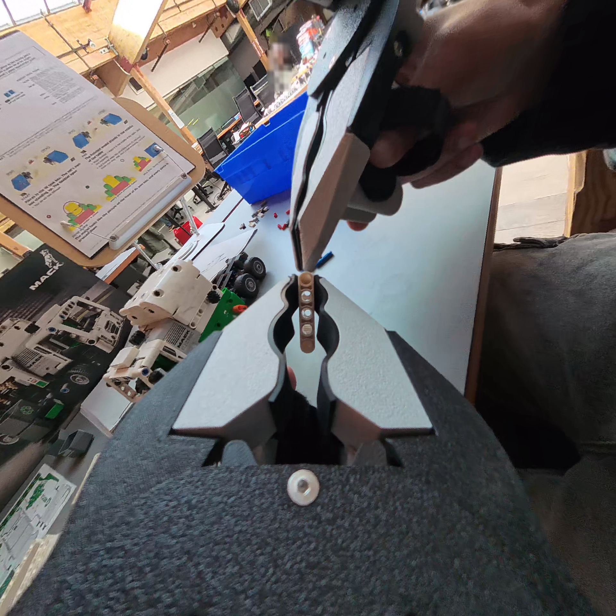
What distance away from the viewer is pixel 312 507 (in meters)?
0.047

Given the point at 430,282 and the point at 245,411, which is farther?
the point at 430,282

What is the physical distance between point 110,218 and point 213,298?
1.363ft

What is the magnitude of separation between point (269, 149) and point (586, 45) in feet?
1.422

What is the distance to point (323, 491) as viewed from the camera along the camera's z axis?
5.0 cm

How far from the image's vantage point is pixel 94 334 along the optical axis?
0.436m

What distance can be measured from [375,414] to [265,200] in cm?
59.5

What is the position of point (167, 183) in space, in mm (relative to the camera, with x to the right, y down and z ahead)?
(-296, -261, 544)

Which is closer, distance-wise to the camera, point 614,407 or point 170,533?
point 170,533

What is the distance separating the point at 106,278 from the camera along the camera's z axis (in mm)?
1559

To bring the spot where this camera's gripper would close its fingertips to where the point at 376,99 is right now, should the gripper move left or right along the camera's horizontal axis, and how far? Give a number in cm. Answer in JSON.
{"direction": "right", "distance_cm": 2.9}

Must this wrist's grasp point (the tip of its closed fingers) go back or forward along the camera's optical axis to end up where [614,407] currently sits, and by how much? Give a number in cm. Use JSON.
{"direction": "forward", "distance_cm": 6.4}

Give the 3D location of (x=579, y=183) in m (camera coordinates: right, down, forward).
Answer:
(0.676, -0.310, 0.643)

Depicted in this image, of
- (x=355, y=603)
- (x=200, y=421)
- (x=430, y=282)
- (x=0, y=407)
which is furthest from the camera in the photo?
(x=0, y=407)

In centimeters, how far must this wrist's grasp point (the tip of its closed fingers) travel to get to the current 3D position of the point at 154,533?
12.4

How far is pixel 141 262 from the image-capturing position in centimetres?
361.9

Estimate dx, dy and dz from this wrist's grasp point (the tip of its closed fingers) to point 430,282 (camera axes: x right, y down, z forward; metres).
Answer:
(0.092, -0.004, 0.041)

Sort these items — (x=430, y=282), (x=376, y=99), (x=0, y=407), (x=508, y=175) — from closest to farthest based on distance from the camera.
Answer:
(x=376, y=99) → (x=430, y=282) → (x=0, y=407) → (x=508, y=175)

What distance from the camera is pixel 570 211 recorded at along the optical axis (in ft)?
2.417

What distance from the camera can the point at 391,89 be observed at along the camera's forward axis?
112 mm

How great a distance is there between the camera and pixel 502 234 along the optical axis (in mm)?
1063

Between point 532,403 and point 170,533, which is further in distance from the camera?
point 532,403

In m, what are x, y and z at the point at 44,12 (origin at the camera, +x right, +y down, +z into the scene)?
(-4.632, -5.196, 4.542)

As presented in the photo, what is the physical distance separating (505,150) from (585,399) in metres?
0.236

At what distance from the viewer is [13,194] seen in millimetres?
465

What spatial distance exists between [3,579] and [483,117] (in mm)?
557

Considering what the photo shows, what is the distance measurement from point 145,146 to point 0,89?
263 mm
